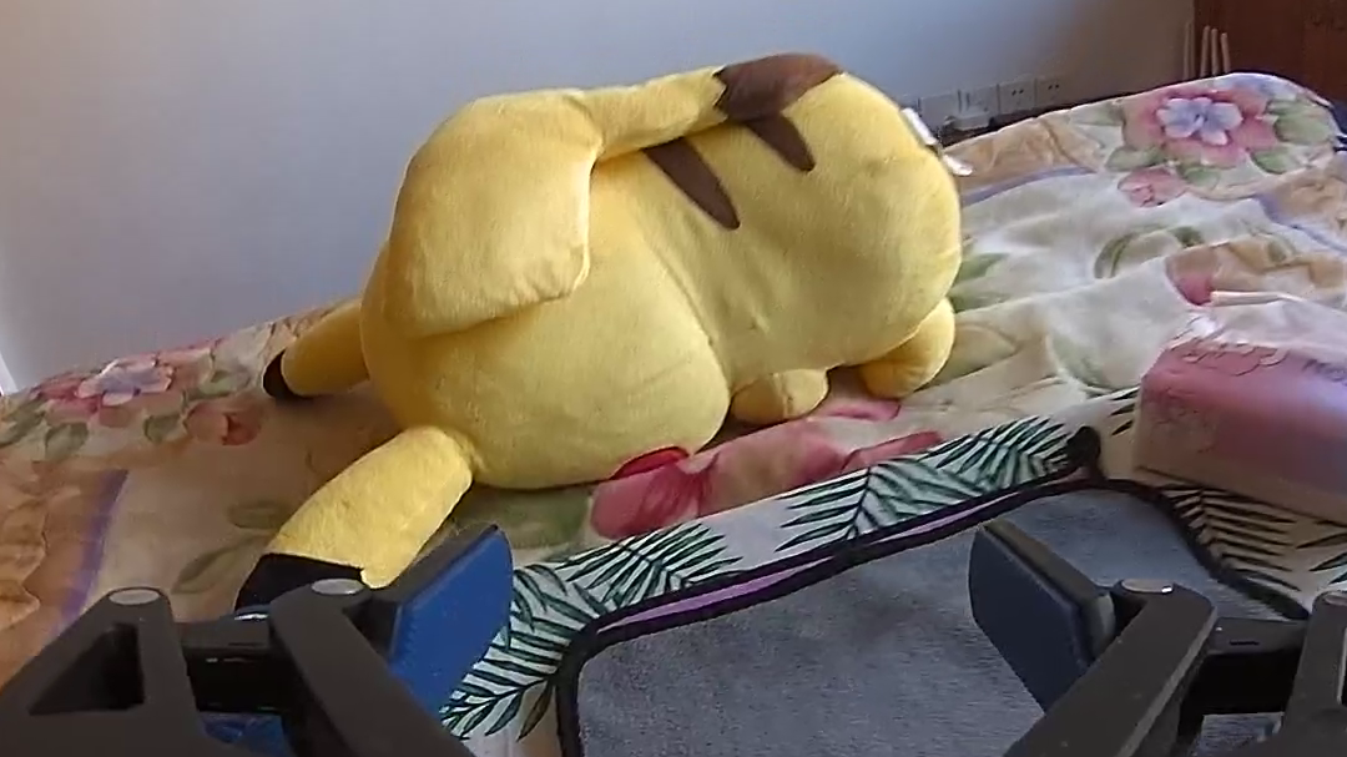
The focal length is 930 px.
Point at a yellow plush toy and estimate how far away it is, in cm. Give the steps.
Pixel: (603, 272)
Endpoints: (507, 97), (637, 455)
Apparent span = sqrt((637 - 507)^2 + (455 - 97)^2) = 381 px
Actual span ≈ 22.4 cm
Distance from the camera = focal length * actual span / apparent span = 930 * 22.4 / 381 = 54.7 cm
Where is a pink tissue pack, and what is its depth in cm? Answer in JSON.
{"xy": [1275, 424], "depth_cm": 39.7}
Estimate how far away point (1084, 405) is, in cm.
51.5
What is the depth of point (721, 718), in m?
0.349
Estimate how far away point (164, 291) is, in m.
1.435
